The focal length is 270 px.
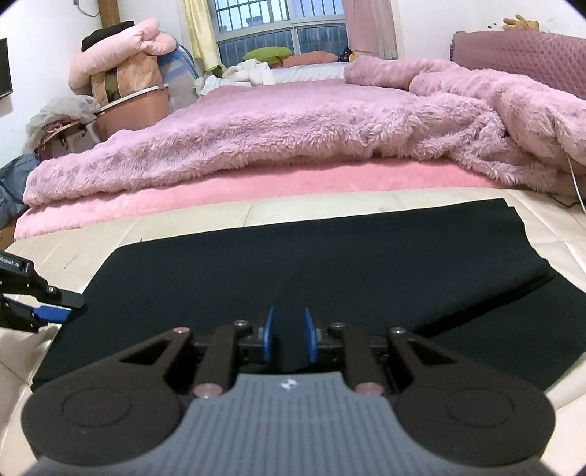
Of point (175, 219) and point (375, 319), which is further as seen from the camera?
point (175, 219)

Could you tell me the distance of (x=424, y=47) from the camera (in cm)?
154.0

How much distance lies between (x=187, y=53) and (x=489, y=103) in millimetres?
2233

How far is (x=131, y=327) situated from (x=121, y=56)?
1959mm

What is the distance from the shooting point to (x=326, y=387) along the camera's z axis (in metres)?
0.058

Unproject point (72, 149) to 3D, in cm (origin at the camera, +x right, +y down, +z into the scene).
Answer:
(-142.7, -64.0, 128.8)

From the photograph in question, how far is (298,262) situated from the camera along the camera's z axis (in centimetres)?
21.7

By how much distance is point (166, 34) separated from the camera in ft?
4.850

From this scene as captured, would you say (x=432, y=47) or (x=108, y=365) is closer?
(x=108, y=365)

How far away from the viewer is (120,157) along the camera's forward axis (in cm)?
45.0

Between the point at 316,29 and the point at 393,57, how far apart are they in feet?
3.101

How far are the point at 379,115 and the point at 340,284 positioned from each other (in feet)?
1.080

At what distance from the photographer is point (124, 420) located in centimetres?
4.2

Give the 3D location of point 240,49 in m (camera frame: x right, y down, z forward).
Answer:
(-0.489, -1.950, 2.163)

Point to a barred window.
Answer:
[278, 25]

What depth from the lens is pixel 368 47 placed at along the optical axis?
160.1cm

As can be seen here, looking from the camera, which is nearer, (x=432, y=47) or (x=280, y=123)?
(x=280, y=123)

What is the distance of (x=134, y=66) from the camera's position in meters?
1.345

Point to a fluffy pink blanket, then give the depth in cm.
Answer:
[293, 136], 40.0 cm
